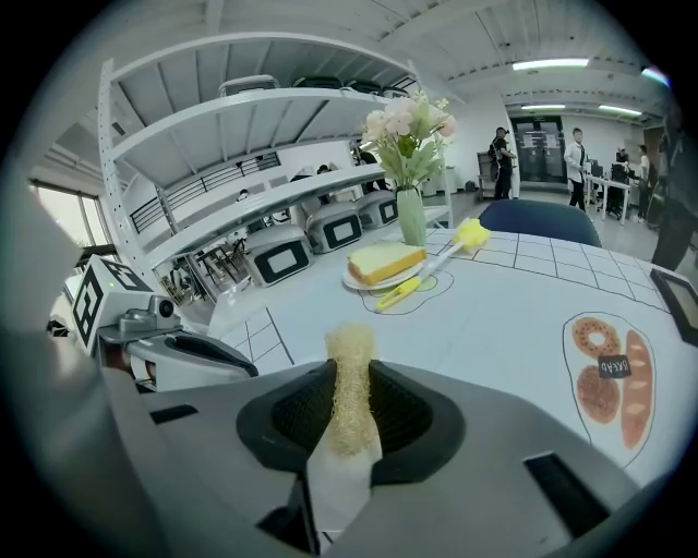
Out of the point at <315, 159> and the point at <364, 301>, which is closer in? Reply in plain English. The closer one is the point at <364, 301>.
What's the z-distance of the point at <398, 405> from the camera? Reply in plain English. About 2.6 inches from the camera.
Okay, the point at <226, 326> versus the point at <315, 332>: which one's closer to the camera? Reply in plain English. I'd say the point at <315, 332>.
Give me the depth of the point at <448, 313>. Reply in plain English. Roughly 6.8 inches.
